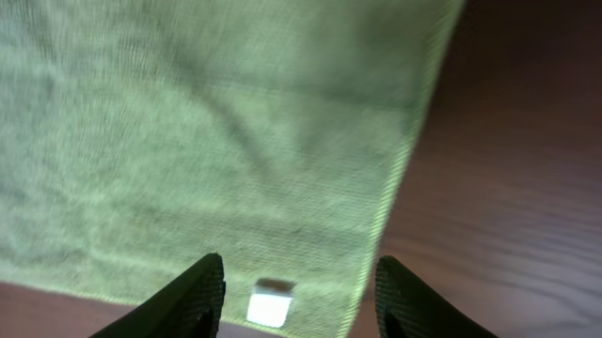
Query: Distance and direction, both horizontal and vertical, from the gripper's aim to the green cloth at x=212, y=117 (inches)?
Result: left 1.5in and up 1.4in
Query: What's the approach distance from the fingertips to the green cloth at x=212, y=117 (inches)?
Result: approximately 2.2in
